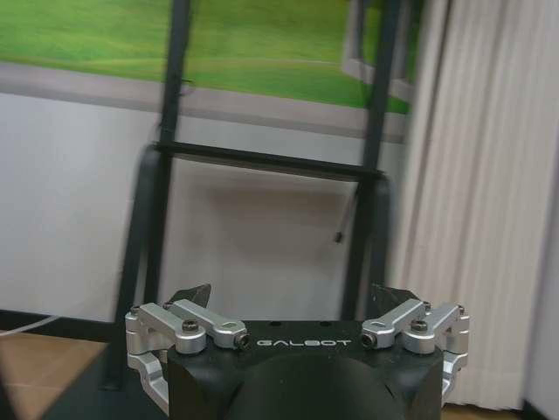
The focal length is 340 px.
Q: Looking at this photo, what's the depth of the surface at <245, 256>?
A) 100.5cm B) 193.6cm
A: A)
Q: Distance between the surface at <304, 100> and the surface at <487, 97> please
A) 10.7cm B) 96.7cm C) 46.4cm D) 22.2cm
A: C)
Q: what's the real distance the surface at <266, 168> to the surface at <185, 81>
A) 9.8cm B) 76.9cm C) 38.7cm D) 19.5cm
A: C)
Q: Depth check: which is nearer the camera, the surface at <402, 133> or the surface at <266, 168>?
A) the surface at <402, 133> B) the surface at <266, 168>
A: B)
Q: distance from camera to the surface at <65, 297>?
A) 143.9cm B) 70.4cm C) 100.6cm D) 49.2cm
A: C)
Q: How far would I have to move to get from the surface at <65, 297> to the surface at <245, 256> in a straight line?
A) 102.3cm B) 54.7cm
A: B)
